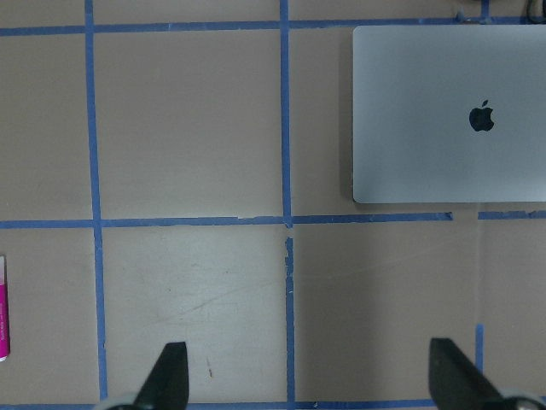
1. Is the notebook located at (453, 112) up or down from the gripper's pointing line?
up
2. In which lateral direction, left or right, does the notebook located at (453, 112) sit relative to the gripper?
right
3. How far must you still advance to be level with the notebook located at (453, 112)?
0.338 m
